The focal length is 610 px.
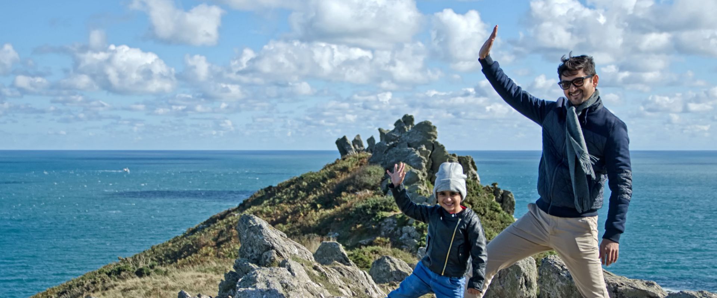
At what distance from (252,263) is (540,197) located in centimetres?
535

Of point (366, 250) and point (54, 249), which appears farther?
point (54, 249)

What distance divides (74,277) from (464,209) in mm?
39781

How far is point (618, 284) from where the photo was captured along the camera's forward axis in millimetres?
8445

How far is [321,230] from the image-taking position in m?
25.2

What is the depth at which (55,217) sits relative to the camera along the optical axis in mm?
76188

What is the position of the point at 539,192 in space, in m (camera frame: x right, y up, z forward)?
(1.90, -0.46, 6.46)

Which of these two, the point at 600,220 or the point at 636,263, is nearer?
the point at 636,263

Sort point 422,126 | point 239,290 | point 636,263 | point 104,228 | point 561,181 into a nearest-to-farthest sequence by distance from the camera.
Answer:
point 561,181, point 239,290, point 422,126, point 636,263, point 104,228

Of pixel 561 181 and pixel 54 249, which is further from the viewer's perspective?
pixel 54 249

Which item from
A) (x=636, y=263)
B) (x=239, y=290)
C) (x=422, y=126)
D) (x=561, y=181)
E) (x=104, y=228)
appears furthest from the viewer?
(x=104, y=228)

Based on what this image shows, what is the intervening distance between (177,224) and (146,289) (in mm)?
52674

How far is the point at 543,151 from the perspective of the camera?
6273 millimetres

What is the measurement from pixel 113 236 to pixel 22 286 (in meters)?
21.2

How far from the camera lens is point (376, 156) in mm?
34625

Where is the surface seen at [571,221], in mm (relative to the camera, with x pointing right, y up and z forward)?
(2107, -720, 6074)

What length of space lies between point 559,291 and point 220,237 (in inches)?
781

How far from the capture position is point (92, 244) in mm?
54406

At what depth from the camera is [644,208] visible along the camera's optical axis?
260 ft

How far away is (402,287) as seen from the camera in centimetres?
697

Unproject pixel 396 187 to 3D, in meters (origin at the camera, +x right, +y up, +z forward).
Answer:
(0.44, -0.43, 7.00)

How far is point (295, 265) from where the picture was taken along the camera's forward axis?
8.70 meters

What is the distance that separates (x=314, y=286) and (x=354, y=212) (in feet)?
54.1
